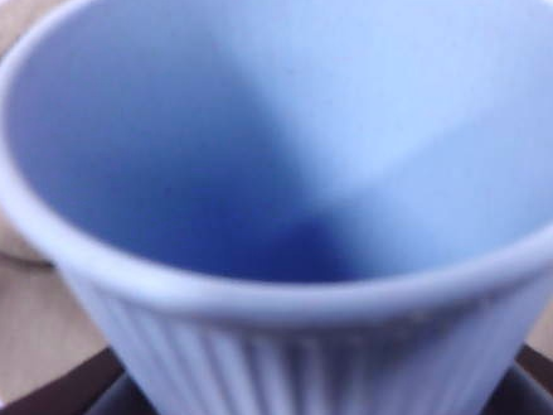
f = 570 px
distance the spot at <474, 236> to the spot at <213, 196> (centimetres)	6
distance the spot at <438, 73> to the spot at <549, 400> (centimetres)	6
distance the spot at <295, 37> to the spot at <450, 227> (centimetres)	5
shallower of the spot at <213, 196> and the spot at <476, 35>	spot at <476, 35>
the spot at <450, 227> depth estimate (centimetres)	12
